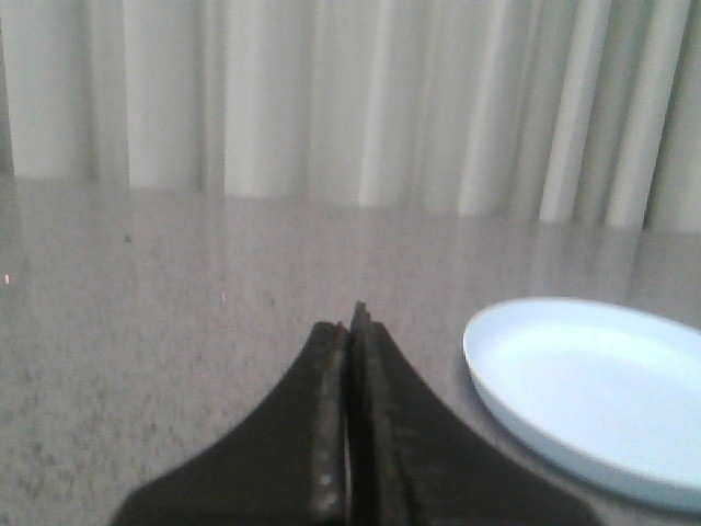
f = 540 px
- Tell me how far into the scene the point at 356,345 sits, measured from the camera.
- 4.4 in
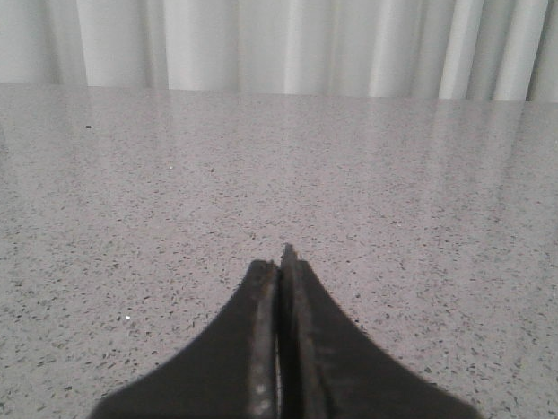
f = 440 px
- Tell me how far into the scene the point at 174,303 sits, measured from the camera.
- 9.2 in
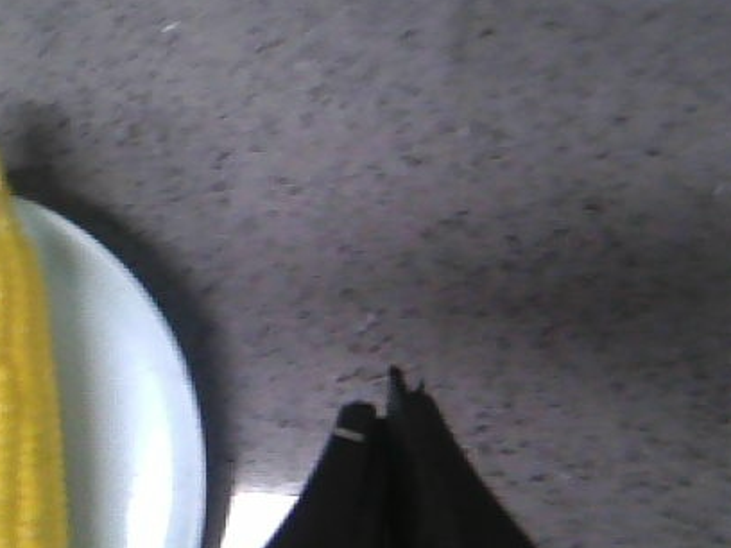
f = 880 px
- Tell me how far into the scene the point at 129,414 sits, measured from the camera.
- 10.7 in
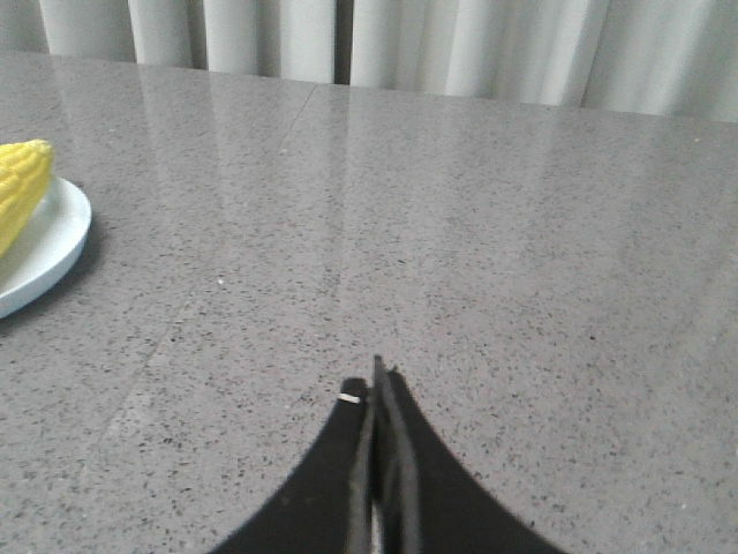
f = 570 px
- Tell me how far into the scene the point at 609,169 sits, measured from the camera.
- 20.8 in
